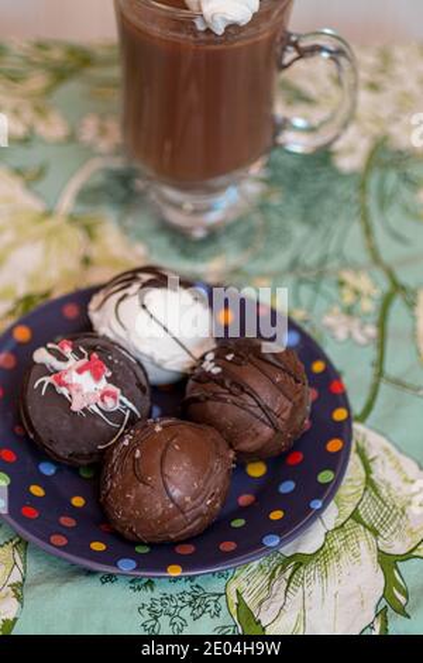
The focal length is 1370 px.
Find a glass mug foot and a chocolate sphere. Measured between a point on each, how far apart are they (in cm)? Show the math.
Glass mug foot: pixel (206, 203), depth ≈ 70.2 cm
Chocolate sphere: pixel (165, 481), depth ≈ 54.8 cm
Difference in the image plane ≈ 12.6 cm
Depth difference = 70.2 − 54.8 = 15.4 cm
Distance = √(difference in the image plane² + depth difference²) = √(12.6² + 15.4²) = 19.9 cm
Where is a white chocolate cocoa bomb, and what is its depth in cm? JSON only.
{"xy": [155, 322], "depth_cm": 60.4}
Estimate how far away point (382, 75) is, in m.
0.78
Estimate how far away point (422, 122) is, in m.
0.75
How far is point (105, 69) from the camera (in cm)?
77.3
